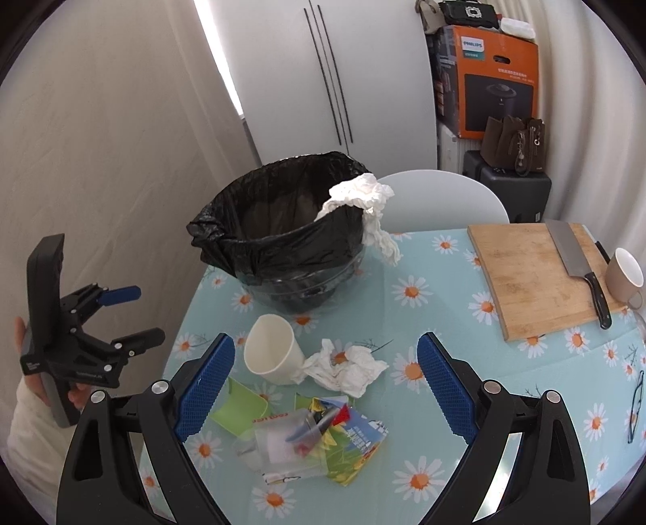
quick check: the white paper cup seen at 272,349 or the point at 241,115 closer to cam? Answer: the white paper cup seen at 272,349
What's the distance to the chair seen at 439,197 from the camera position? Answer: 50.9cm
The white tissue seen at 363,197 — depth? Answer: 25.6cm
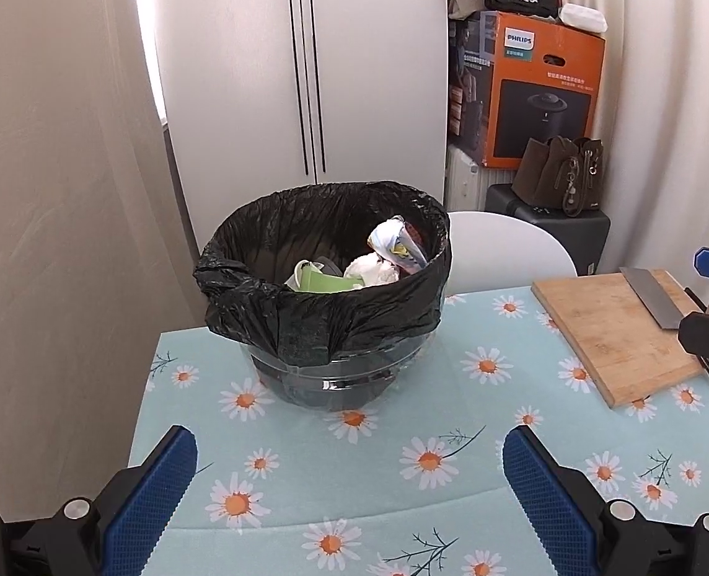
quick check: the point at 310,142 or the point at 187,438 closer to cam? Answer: the point at 187,438
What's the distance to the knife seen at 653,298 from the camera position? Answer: 52.2cm
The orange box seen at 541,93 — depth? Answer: 99.2cm
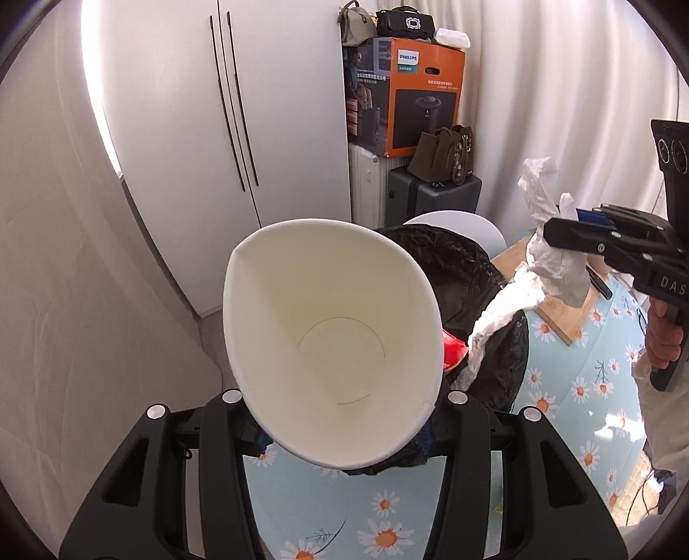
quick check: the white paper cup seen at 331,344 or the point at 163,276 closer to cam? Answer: the white paper cup seen at 331,344
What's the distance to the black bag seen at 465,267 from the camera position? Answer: 29.3cm
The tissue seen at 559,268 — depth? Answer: 12.3cm
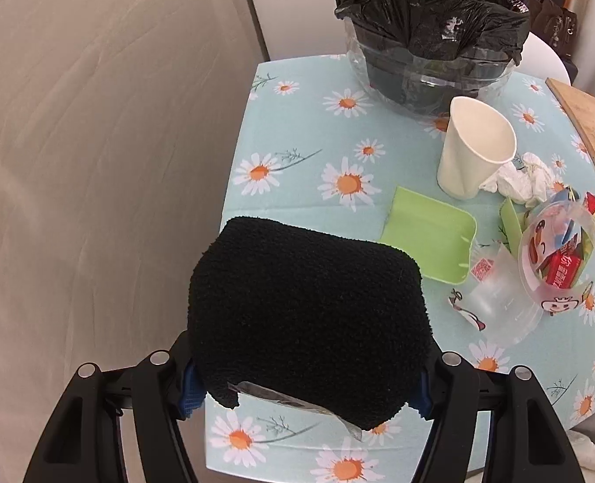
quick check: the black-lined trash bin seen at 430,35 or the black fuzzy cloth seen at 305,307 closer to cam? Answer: the black fuzzy cloth
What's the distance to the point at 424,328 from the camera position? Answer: 7.1cm
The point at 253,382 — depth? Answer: 7.0cm
